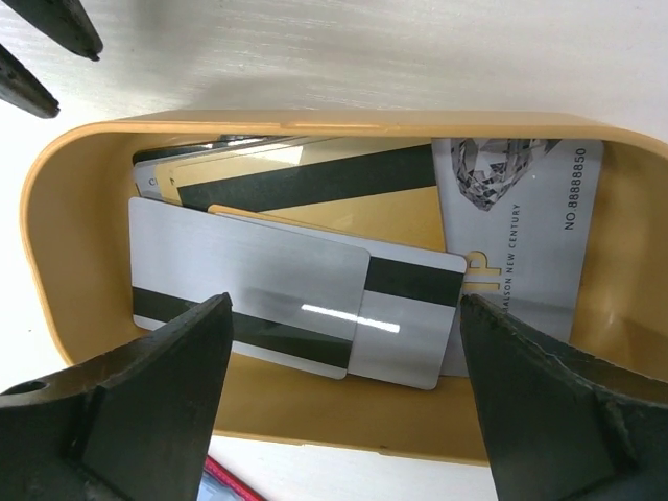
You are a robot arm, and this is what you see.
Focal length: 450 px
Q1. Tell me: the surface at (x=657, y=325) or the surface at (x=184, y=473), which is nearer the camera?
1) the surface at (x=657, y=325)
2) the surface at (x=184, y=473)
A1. 2) the surface at (x=184, y=473)

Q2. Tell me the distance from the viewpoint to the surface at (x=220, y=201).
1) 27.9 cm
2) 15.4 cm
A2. 2) 15.4 cm

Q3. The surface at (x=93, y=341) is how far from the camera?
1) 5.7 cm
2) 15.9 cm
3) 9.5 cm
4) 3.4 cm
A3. 2) 15.9 cm

